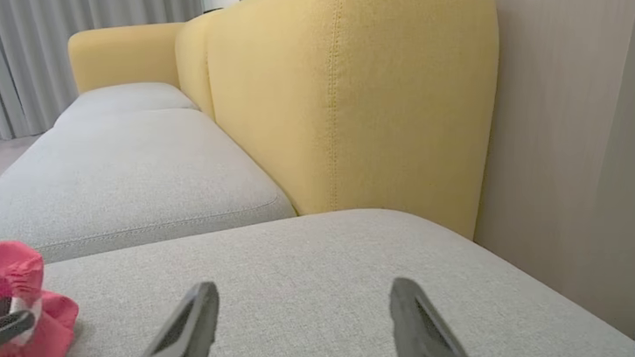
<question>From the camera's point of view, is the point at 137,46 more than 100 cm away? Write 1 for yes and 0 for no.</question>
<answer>1</answer>
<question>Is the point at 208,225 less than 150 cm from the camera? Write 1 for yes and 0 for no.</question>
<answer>1</answer>
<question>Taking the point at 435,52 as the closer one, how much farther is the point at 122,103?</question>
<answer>Around 115.1 cm.</answer>
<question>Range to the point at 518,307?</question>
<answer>Around 34.3 cm.</answer>
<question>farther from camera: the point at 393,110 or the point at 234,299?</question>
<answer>The point at 393,110.</answer>
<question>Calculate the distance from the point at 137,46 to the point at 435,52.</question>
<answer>Around 239.6 cm.</answer>
